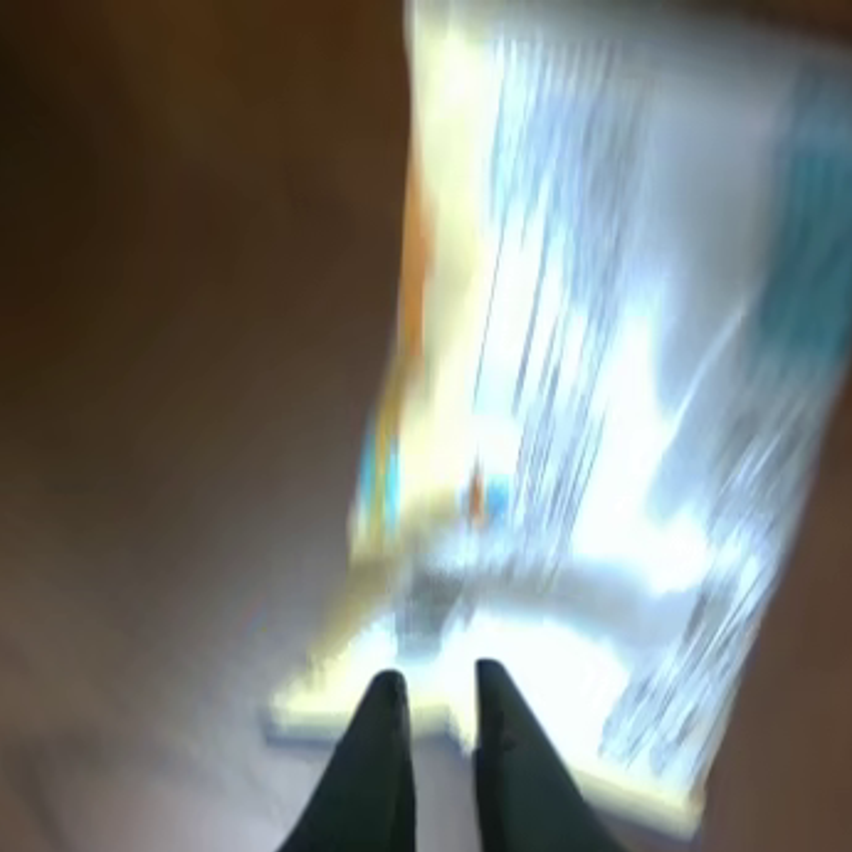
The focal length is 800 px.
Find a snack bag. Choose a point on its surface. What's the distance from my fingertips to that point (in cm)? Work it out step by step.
Where the fingertips would meet: at (415, 735), depth ≈ 9.5 cm
Snack bag: at (658, 156), depth ≈ 23.4 cm
Ahead = object depth − fingertip depth = 23.4 − 9.5 = 13.9 cm
Right of the fingertips ≈ 7.1 cm
Down from the fingertips ≈ -11.8 cm
Distance = √(ahead² + right² + down²) = √(13.9² + 7.1² + (-11.8)²) = 19.6 cm
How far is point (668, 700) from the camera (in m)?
0.24
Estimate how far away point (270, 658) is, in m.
0.26
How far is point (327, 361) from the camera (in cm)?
25.4
